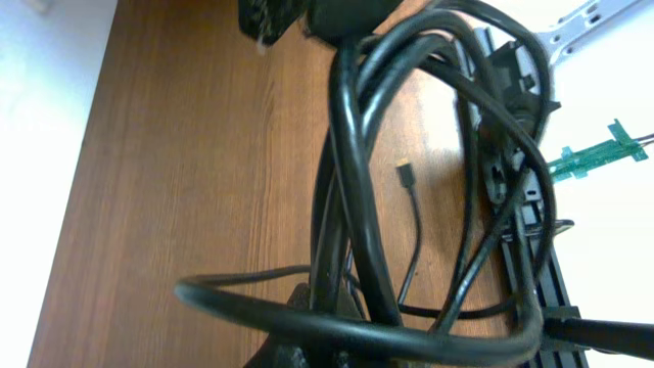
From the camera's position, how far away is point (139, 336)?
508 millimetres

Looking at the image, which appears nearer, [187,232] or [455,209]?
[455,209]

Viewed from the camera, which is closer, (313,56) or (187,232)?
(187,232)

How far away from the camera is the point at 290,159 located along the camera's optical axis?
0.556m

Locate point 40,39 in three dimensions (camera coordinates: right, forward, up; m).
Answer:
(-0.547, 0.626, 0.277)

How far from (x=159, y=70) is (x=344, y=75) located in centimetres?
75.7

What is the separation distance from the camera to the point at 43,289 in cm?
57.6

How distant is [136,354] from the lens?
50.0cm

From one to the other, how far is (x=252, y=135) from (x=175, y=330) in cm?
33.6

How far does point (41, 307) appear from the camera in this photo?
567 mm

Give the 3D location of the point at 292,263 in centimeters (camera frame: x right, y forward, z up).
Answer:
(-5.2, 49.4, -11.7)

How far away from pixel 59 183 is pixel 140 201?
18.2cm

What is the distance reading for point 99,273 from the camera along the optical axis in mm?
564

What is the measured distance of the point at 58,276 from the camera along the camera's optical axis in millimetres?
581

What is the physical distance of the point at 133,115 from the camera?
26.61 inches

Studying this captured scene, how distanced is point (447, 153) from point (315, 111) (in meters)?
0.231

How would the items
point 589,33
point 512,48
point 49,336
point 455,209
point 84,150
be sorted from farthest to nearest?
point 84,150 > point 49,336 > point 455,209 > point 512,48 > point 589,33
